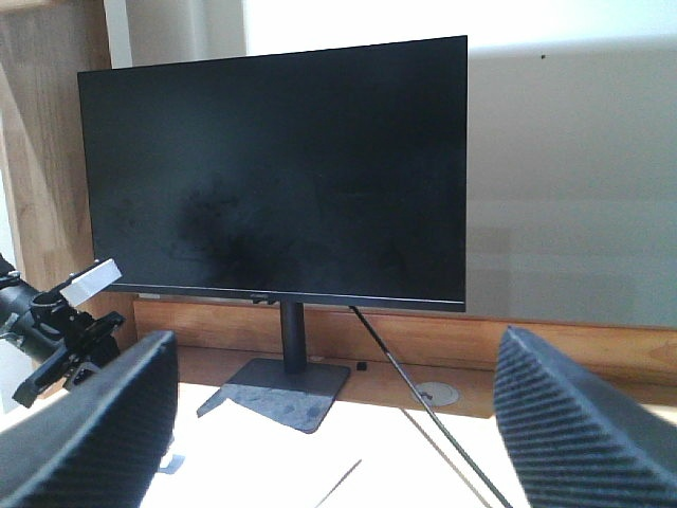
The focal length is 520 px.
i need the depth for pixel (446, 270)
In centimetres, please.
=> 63.2 centimetres or so.
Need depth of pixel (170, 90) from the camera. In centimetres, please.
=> Its depth is about 70.6 centimetres.
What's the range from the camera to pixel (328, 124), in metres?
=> Roughly 0.650 metres from the viewpoint.
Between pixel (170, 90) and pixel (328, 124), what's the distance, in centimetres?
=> About 23.0 centimetres apart.
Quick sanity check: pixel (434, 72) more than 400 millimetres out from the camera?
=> Yes
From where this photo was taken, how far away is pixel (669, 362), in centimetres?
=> Close to 74.4 centimetres.
